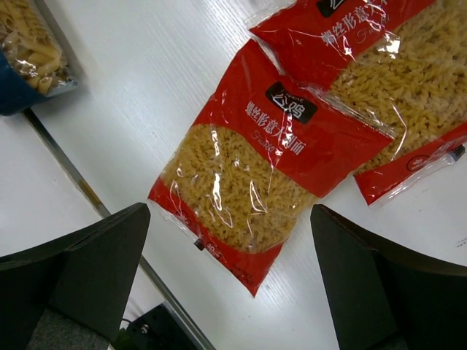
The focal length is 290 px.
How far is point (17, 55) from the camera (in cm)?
30.7
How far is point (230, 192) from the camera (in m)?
0.304
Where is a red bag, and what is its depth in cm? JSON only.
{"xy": [266, 149], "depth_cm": 27.6}
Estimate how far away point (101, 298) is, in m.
0.101
